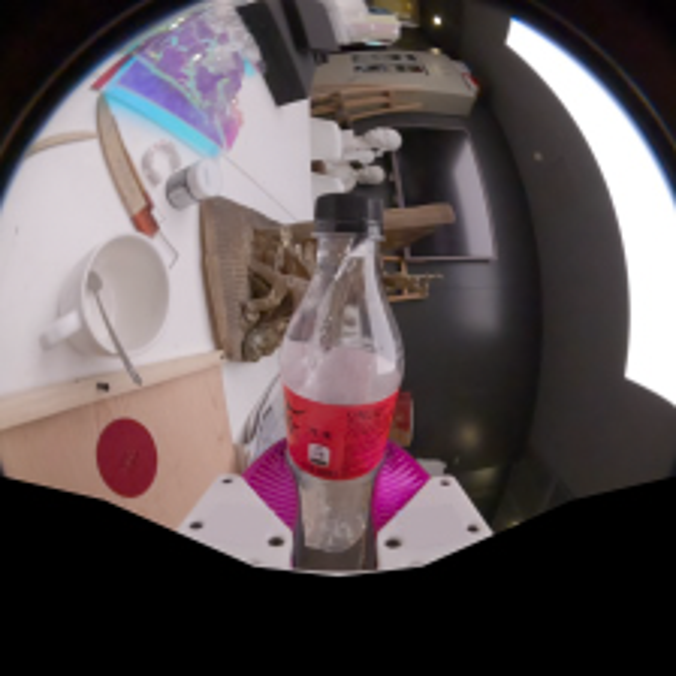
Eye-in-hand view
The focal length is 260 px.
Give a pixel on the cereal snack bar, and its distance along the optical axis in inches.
I don't see any cereal snack bar in this image.
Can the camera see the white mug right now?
yes
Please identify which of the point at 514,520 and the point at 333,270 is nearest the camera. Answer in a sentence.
Depth-wise, of the point at 514,520 and the point at 333,270, the nearer is the point at 333,270.
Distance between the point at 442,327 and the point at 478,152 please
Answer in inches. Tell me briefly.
Straight-line distance, the point at 442,327 to the point at 478,152: 76.6in.
